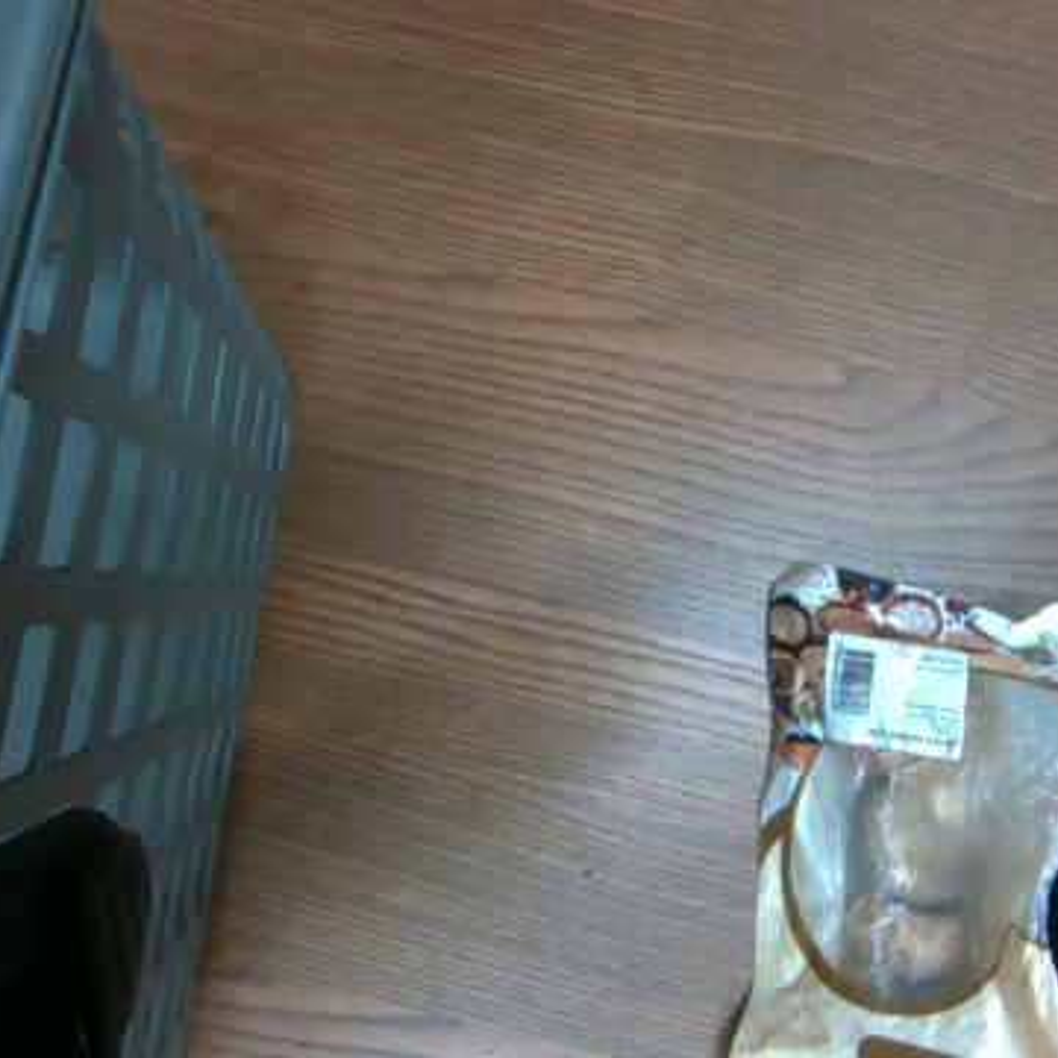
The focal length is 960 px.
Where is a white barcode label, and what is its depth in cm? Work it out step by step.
Position in the image: (897, 680)
Edges: (826, 686), (965, 706)
Size in pixels = sqrt((965 - 826)^2 + (706 - 686)^2) = 140 px
Actual size: about 4.8 cm
Distance = focal length * actual size / size in pixels = 960 * 4.8 / 140 = 32.9 cm
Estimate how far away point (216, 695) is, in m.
0.293
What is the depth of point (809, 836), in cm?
35.8
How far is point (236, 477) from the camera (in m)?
0.280
